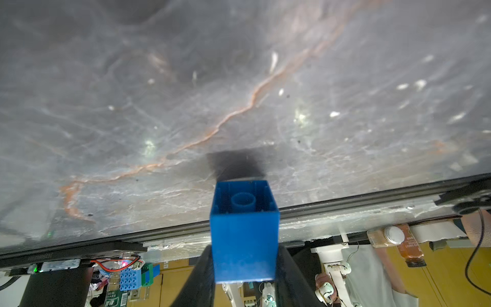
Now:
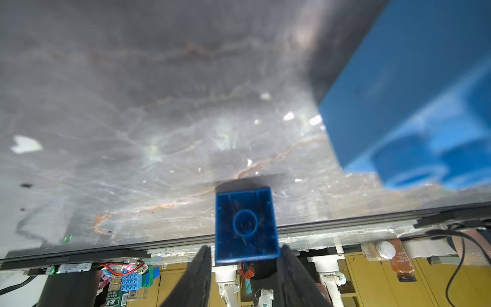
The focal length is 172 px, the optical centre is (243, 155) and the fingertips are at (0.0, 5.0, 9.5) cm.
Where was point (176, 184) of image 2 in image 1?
[162, 117]
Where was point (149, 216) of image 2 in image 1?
[134, 186]
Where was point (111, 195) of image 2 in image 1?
[68, 140]
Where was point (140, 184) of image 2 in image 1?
[108, 116]
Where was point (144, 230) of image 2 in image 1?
[133, 213]
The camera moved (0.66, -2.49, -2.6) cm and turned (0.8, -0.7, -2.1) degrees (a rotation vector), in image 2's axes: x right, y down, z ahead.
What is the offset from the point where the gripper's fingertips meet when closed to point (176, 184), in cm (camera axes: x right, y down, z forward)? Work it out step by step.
Same point in image 1: (162, 117)
Lens distortion: small
Without the rotation = (162, 117) rotated by (-0.8, 0.7, 2.1) degrees = (166, 117)
Parallax in y = 117 - 184 = -67 px
Pixels from centre = 117 - 155 = -38 px
Depth = (focal length · move down - pixels from centre · move ahead) / parallax = (172 · (-2.49) - (-38) · (-2.6)) / (-67) = (-428.28 - 98.8) / (-67) = -527.08 / (-67) = 7.9 cm
Right of the camera = (x - centre x) · depth / focal length = (176 - 243) · 7.9 / 172 = -3.1 cm
Down from the camera = (y - centre y) · depth / focal length = (184 - 155) · 7.9 / 172 = 1.3 cm
Offset = (right, down, depth) - fingertips = (-3.1, 1.3, 7.9) - (0.0, 5.0, 9.5) = (-3.1, -3.7, -1.6) cm
Between the fingers? no
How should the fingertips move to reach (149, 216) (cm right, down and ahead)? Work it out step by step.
Same point in image 1: (134, 186)
Lens distortion: small, but non-square pixels can throw off triangulation
Depth by eye ≈ 12.3 cm
Right of the camera ≈ -6.7 cm
Down from the camera ≈ 4.1 cm
Offset = (right, down, depth) - fingertips = (-6.7, 4.1, 12.3) - (0.0, 5.0, 9.5) = (-6.7, -0.9, 2.8) cm
Between the fingers? no
